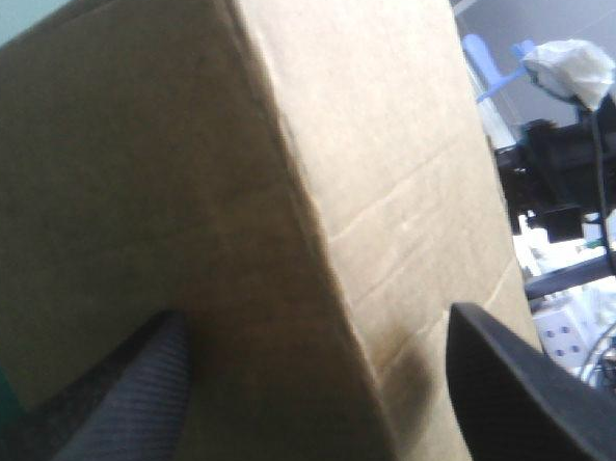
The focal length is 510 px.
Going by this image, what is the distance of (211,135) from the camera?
100 mm

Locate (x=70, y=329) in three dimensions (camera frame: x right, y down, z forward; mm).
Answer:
(-63, 26, 139)

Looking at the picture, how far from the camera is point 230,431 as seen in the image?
127 mm

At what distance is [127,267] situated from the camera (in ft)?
0.40

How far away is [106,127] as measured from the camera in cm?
11.0

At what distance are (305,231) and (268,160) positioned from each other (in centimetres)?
1.5

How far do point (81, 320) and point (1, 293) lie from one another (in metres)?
0.03

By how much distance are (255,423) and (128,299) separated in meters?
0.04

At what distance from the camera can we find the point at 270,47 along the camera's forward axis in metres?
0.10

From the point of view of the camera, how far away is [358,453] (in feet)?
0.37

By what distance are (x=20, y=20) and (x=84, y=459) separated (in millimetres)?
382

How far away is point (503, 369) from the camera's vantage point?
0.293 feet

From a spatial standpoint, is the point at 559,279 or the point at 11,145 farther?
the point at 559,279

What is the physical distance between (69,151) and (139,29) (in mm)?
36

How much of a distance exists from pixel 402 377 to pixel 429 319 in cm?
2.4

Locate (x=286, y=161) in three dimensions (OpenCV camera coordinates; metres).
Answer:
(-0.004, -0.013, 0.095)

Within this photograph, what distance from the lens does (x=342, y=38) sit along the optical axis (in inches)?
4.76

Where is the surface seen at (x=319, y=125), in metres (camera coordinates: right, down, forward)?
(0.002, -0.022, 0.105)

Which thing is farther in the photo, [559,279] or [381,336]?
[559,279]

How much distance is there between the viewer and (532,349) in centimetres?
9.4
